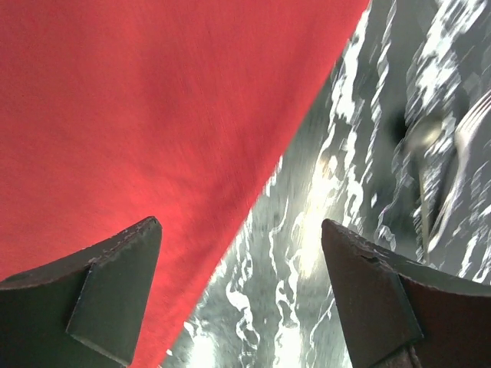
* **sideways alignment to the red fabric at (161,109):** left: 6.8 centimeters
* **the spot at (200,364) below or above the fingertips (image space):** below
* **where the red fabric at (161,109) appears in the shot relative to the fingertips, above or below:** above
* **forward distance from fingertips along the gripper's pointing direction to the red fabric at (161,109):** 12.3 centimeters
